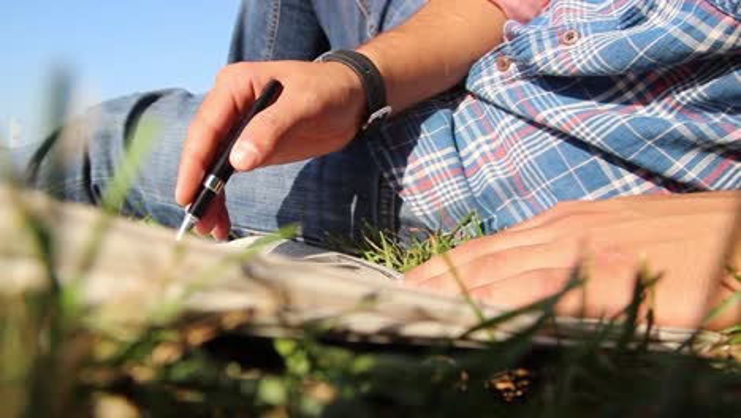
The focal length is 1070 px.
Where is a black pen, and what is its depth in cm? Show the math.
Position in the image: (224, 163)
Edges: (178, 239), (274, 81)
Size in pixels = sqrt((274 - 178)^2 + (239 - 81)^2) = 185 px
Physical size: about 13.0 cm
Depth = focal length * physical size / size in pixels = 1070 * 13.0 / 185 = 75.2 cm
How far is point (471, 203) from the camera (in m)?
0.878
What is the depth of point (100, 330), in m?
0.400
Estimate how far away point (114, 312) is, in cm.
40.2
